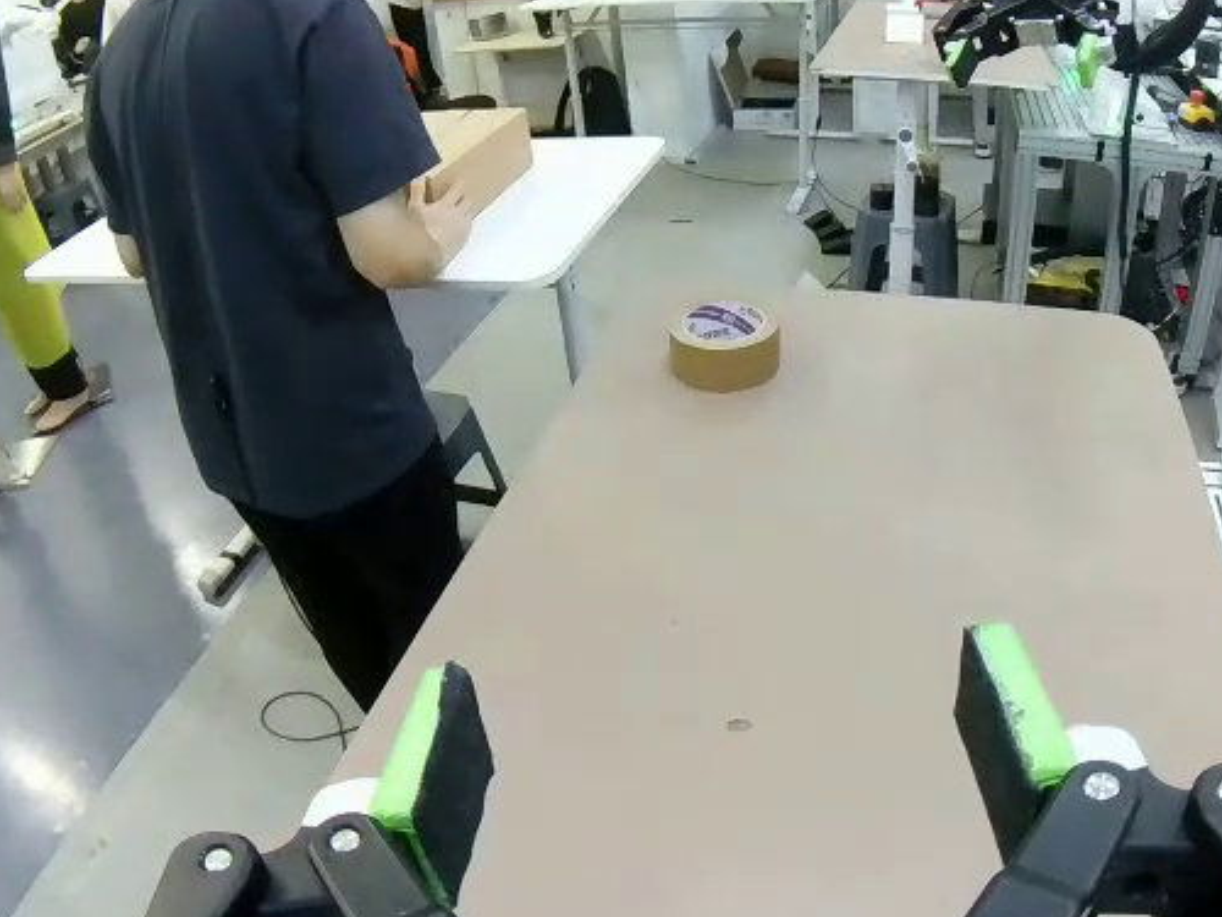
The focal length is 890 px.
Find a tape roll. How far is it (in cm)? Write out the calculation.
Location: (722, 338)
Opposite edges: (670, 347), (778, 347)
Span in pixels = 778 - 670 = 108 px
True span ~ 10.3 cm
Distance from the camera = focal length * true span / span in pixels = 890 * 10.3 / 108 = 84.9 cm
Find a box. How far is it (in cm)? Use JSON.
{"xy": [482, 143], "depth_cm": 130.2}
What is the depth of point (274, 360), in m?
0.896
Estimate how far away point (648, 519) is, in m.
0.703
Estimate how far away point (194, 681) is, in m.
1.699
